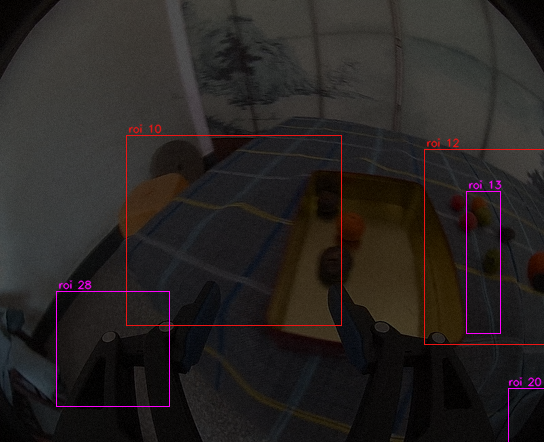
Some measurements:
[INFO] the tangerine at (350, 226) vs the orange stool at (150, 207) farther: orange stool
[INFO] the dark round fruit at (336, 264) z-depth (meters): 0.205
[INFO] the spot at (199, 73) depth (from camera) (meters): 1.216
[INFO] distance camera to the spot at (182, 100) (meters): 1.361
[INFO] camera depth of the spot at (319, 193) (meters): 0.299
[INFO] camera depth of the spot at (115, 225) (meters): 1.191
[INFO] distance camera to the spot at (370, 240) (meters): 0.250
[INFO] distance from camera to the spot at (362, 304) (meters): 0.192
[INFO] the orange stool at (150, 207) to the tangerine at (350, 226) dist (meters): 0.706
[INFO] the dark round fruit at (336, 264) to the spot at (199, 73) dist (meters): 1.726
